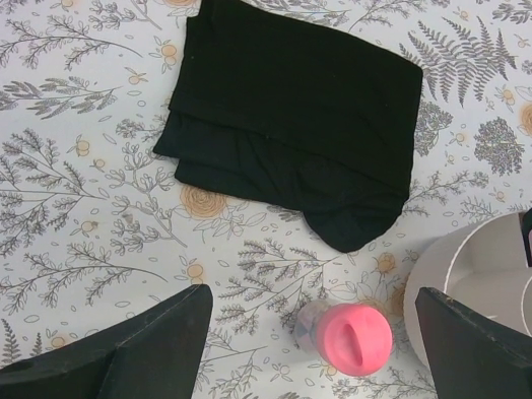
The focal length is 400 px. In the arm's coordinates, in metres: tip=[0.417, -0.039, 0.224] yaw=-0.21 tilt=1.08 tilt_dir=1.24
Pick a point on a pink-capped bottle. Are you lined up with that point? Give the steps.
Pink-capped bottle: pixel (350, 335)
Spot straight below the gripper: (264, 311)
Offset right in the image ≈ 0.037 m
Offset up in the image ≈ -0.017 m
Image right, in the arm's axes = (cos(yaw), sin(yaw)) = (cos(-0.21), sin(-0.21)) = (0.978, -0.208)
Image up, in the arm's axes = (-sin(yaw), cos(yaw)) = (0.208, 0.978)
Move = offset right × image right + offset up × image up = 0.037 × (0.978, -0.208) + (-0.017) × (0.208, 0.978) = (0.033, -0.024) m
Target = tip + move = (0.417, -0.039) + (0.033, -0.024) = (0.450, -0.063) m
Distance to move = √(0.033² + (-0.024)²) = 0.041 m
Lined up (within 0.02 m)? 0.041 ≥ 0.02, so no
